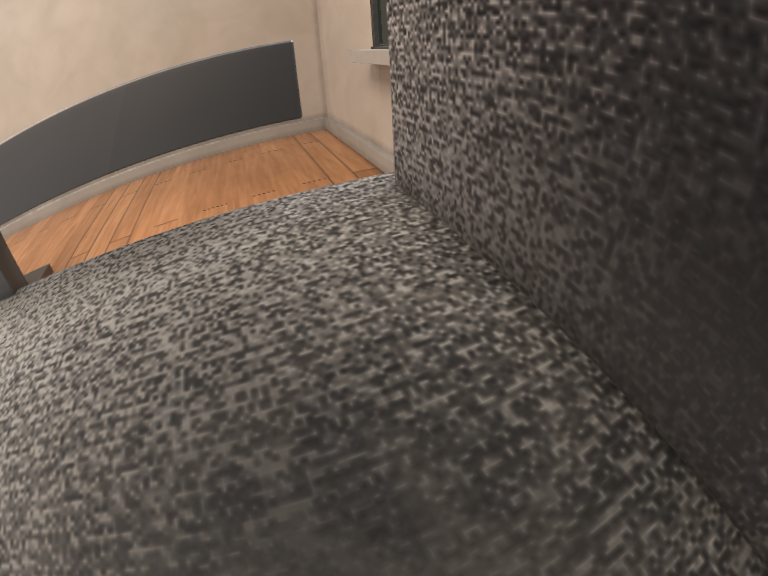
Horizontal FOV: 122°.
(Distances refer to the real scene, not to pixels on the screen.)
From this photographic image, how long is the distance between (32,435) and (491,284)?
26.6 centimetres

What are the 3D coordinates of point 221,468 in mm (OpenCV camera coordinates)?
(-61, 68, 115)

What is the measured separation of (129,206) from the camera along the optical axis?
5.814 ft

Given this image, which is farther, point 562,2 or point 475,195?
point 475,195

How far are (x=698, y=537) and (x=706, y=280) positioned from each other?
94 mm

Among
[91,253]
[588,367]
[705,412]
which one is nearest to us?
[705,412]

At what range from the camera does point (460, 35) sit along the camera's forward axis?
0.508 feet

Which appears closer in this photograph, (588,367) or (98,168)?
(588,367)

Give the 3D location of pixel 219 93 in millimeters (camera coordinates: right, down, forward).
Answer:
(-113, -133, 205)

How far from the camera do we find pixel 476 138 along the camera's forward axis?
17.8 cm

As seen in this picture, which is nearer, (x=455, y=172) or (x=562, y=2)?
(x=562, y=2)

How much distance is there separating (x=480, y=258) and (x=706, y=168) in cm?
14.5

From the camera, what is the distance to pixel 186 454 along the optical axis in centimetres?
11.8

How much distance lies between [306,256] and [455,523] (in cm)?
17.2

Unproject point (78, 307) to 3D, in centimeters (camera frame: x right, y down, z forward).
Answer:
(-21.9, 1.4, 19.4)

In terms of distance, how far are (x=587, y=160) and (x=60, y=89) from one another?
3.100 meters

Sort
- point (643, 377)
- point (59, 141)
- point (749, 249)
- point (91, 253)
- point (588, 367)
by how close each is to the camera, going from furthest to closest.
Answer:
1. point (91, 253)
2. point (59, 141)
3. point (588, 367)
4. point (643, 377)
5. point (749, 249)

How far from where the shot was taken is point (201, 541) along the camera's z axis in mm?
91

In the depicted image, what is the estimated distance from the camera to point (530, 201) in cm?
15.6

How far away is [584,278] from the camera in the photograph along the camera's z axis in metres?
0.137

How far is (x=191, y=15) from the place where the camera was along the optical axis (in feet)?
5.691

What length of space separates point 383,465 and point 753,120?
0.159 metres

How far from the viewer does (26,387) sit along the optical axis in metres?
0.137
